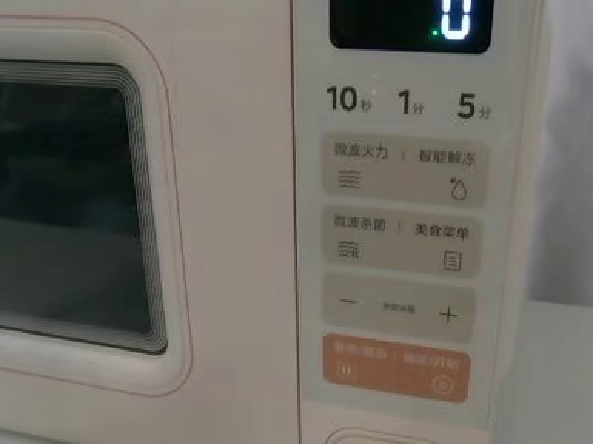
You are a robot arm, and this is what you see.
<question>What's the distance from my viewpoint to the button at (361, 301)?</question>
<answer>The button at (361, 301) sits about 23.0 cm away.</answer>
